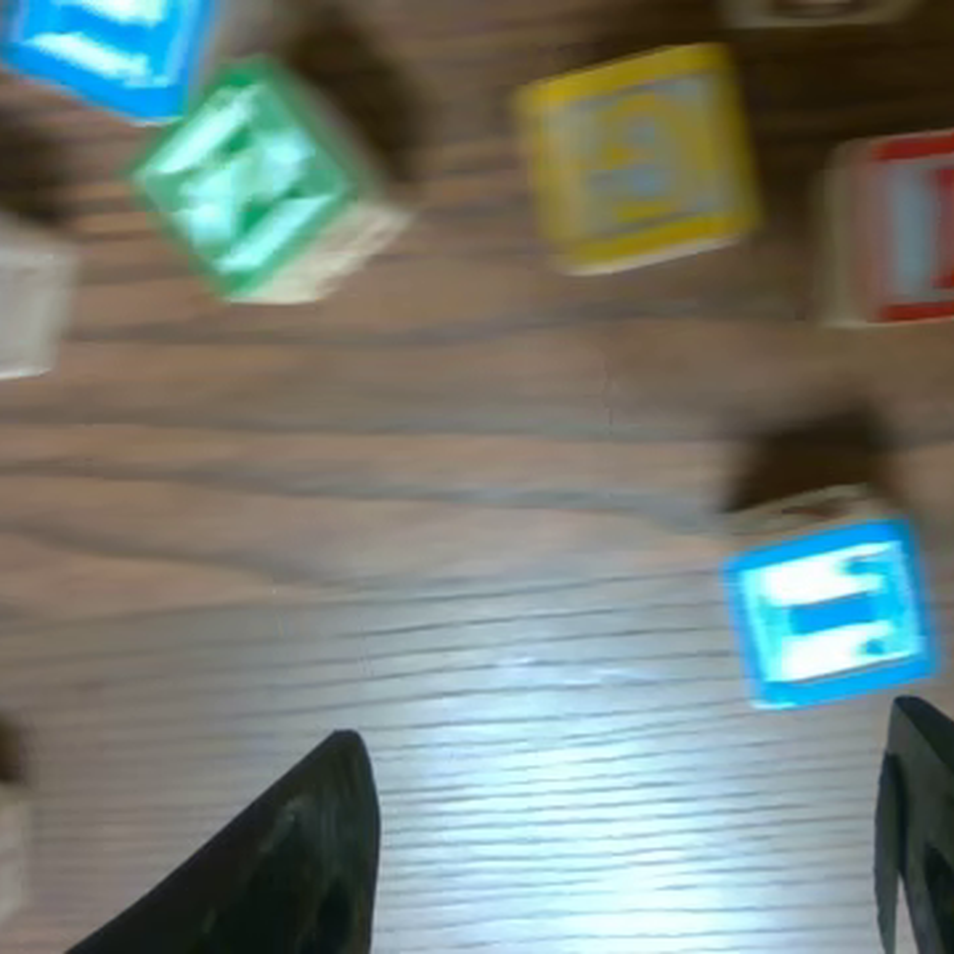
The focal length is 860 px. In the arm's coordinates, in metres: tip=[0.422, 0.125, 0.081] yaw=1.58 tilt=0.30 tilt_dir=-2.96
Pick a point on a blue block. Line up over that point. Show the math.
Blue block: at (828, 586)
Going straight down, the gripper lands at: (628, 583)
Gap right in the image: about 0.036 m
Gap up in the image: about 0.009 m
Image right, in the arm's axes = (cos(yaw), sin(yaw)) = (cos(1.58), sin(1.58)) = (-0.009, 1.000)
Image up, in the arm's axes = (-sin(yaw), cos(yaw)) = (-1.000, -0.009)
Move = gap right * image right + gap up * image up = 0.036 * (-0.009, 1.000) + 0.009 * (-1.000, -0.009) = (-0.009, 0.036) m
New position = tip + move = (0.422, 0.125) + (-0.009, 0.036) = (0.413, 0.161) m
Distance to move = sqrt((-0.009)^2 + 0.036^2) = 0.037 m
Lined up before the move (within 0.02 m)? 0.037 >= 0.02, so no
